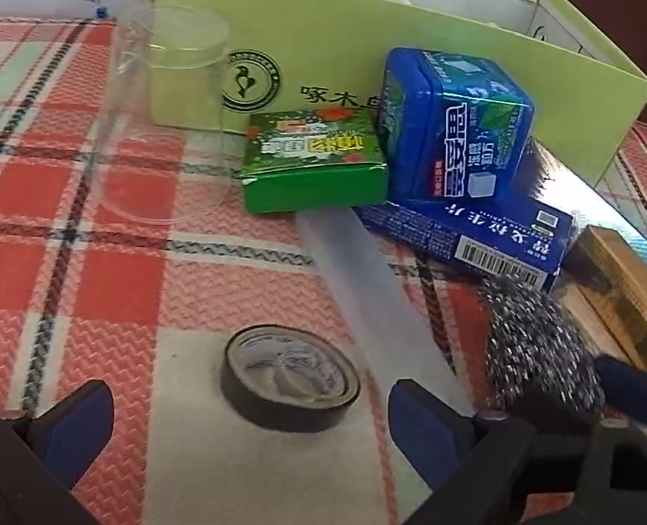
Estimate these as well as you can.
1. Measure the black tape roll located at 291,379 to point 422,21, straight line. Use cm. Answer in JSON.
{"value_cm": 17.0}
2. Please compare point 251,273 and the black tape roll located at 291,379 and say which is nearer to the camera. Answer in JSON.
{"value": "black tape roll located at 291,379"}
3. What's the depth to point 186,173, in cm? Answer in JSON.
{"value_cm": 25.1}
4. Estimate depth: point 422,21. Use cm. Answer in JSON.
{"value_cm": 23.7}
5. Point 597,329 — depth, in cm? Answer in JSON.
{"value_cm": 22.0}
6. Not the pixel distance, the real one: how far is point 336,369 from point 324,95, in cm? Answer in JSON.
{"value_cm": 14.3}
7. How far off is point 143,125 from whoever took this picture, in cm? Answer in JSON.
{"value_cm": 23.0}
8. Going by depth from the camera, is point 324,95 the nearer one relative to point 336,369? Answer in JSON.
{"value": false}
